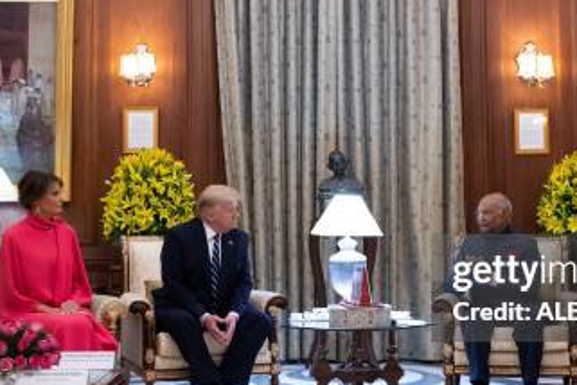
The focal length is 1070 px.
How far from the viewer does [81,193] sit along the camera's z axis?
8.52 meters

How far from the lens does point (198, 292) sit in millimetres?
6514

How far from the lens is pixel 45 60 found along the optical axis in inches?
337

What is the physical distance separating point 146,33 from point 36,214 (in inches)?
112

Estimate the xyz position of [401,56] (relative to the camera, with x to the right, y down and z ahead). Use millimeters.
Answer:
(929, -1113, 8701)

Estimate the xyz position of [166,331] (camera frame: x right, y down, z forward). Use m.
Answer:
(-0.73, 0.83, 6.41)

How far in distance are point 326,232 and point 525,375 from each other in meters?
1.50

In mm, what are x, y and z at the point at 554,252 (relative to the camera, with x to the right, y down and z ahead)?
(1844, 418, 7341)

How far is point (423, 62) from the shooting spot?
8.62m

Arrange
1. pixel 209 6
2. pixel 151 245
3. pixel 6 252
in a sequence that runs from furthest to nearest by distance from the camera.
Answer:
pixel 209 6
pixel 151 245
pixel 6 252

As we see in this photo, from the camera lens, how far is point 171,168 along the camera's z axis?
7.93m

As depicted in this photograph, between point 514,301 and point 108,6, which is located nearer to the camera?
point 514,301

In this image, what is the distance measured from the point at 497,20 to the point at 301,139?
187 cm

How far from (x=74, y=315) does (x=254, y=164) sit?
292 cm

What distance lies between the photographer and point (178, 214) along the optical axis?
7.90 meters

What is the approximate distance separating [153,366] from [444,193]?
10.5 ft

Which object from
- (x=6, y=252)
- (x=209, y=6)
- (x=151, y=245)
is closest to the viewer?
(x=6, y=252)

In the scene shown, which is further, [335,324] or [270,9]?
[270,9]

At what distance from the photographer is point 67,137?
846cm

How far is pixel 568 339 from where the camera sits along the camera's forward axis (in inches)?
252

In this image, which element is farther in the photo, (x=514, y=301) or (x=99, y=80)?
(x=99, y=80)

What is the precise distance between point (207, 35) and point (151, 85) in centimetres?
61

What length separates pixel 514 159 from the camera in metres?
8.58
